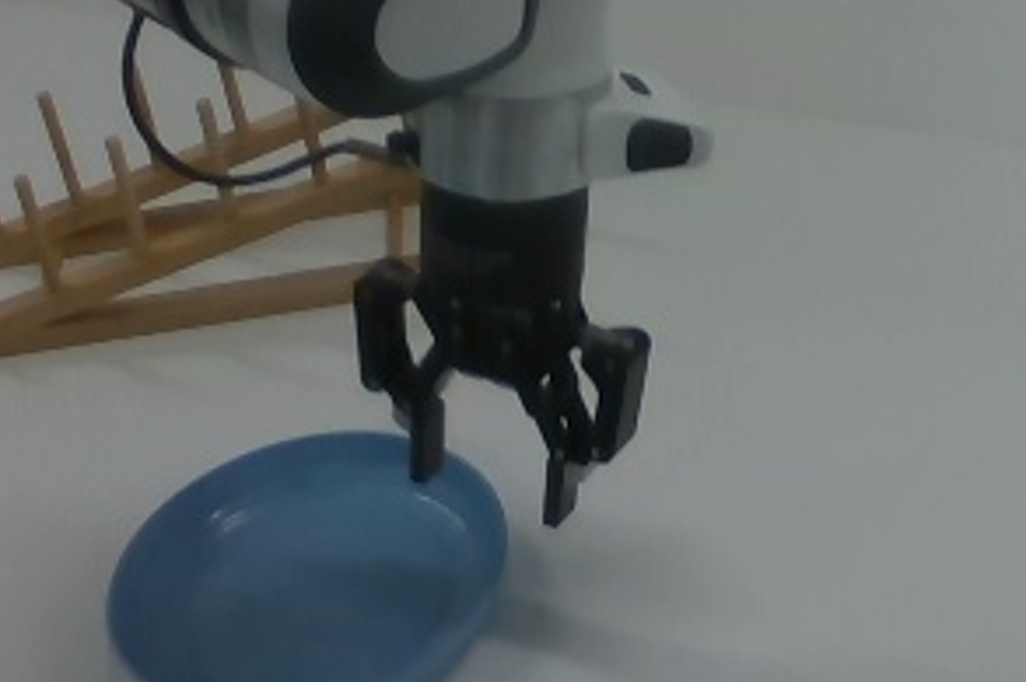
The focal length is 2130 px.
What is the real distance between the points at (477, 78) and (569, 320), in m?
0.14
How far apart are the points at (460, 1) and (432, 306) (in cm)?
20.4
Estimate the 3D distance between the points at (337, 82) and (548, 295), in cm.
17.3
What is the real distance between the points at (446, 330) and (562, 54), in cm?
15.4
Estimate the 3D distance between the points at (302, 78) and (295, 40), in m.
0.02
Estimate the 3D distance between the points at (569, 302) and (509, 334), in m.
0.03
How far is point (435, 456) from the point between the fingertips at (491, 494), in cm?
3.5
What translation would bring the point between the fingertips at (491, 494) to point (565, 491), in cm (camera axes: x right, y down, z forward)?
3.5, -0.6, -3.0
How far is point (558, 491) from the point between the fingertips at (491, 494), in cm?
4.7
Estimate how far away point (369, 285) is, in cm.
97.6
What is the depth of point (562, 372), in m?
0.97
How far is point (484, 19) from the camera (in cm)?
81.5
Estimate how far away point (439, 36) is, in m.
0.81
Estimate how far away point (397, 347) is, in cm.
100.9
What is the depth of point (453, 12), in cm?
80.5
